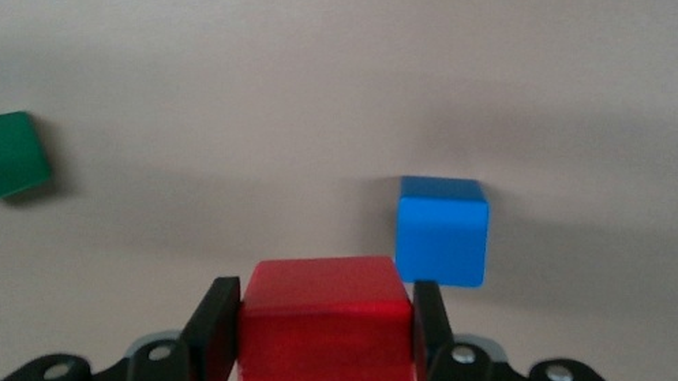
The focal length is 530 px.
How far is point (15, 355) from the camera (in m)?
0.369
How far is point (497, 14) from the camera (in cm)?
31.1
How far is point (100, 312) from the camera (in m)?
0.359
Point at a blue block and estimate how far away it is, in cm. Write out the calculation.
Pixel: (444, 230)
Edges: (396, 228), (487, 235)
Size in the image = sqrt((487 - 396)**2 + (235 - 228)**2) = 91 px
True size ~ 4.8 cm
Depth = focal length * true size / size in the image = 530 * 4.8 / 91 = 28.0 cm
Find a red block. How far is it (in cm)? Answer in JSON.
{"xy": [326, 339], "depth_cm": 14.9}
